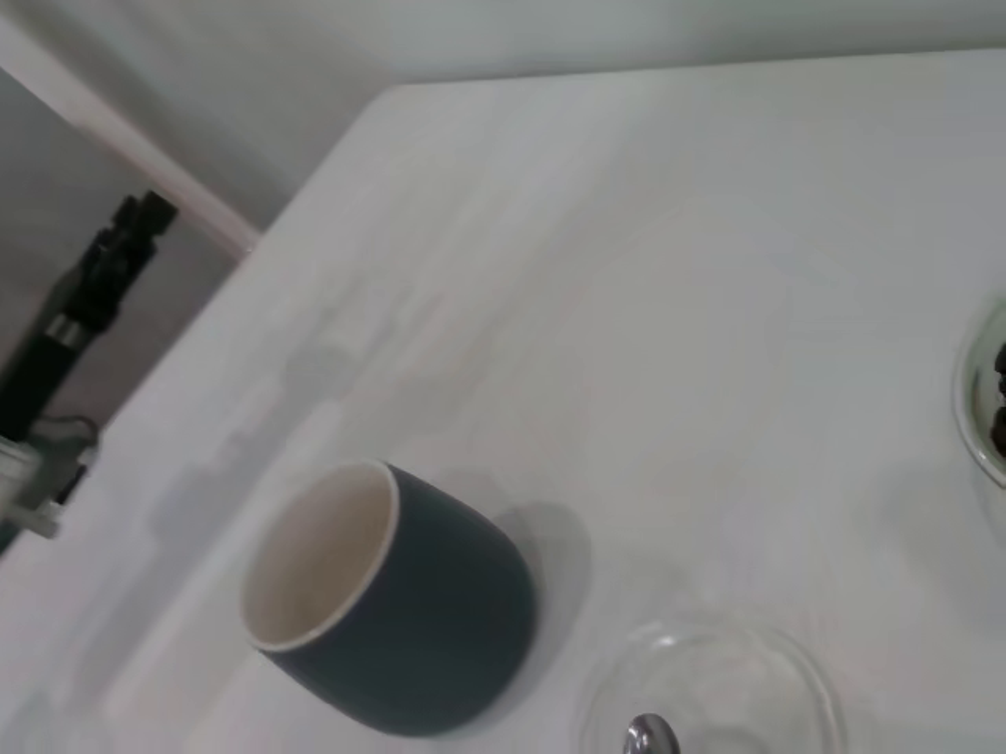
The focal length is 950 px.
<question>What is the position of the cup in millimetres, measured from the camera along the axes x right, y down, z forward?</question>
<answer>(-42, 72, 315)</answer>
